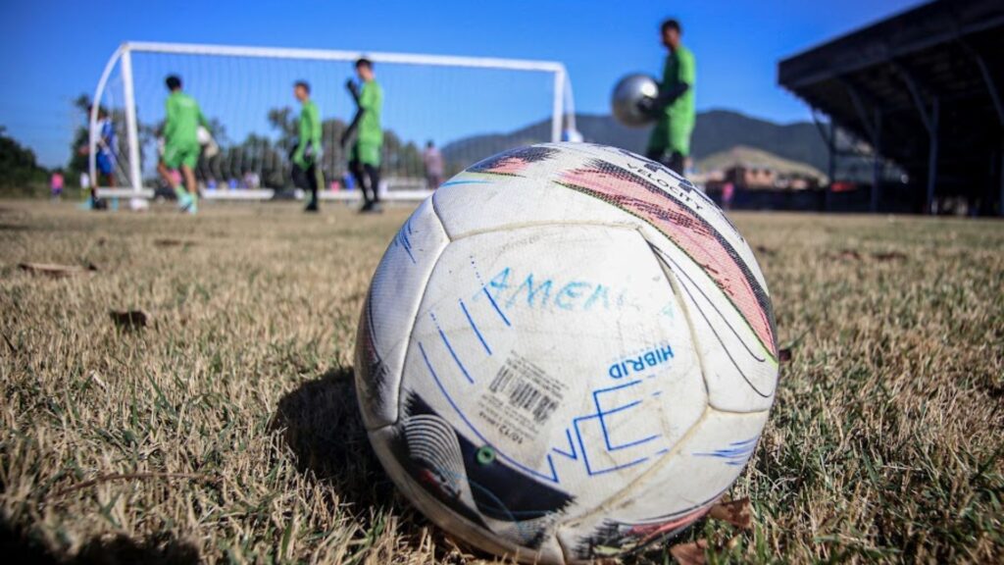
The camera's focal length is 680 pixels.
> What is the depth value of the soccer ball at (x=567, y=355)?
0.344 metres.
> Determine the distance from the soccer ball at (x=567, y=355) to point (x=447, y=337).
0.062 metres.
> Quick one: depth of point (x=689, y=369)?
0.353 metres.
> Calculate the distance from point (x=689, y=369) to point (x=501, y=474).
0.111 metres.
> If I'm looking through this camera, how far away is point (x=447, y=337)?
0.353 metres.
> Range to point (x=642, y=231)?
0.365 metres.
> how about point (x=501, y=474), is it farther than 0.8 metres from the camera
(yes/no)
No.
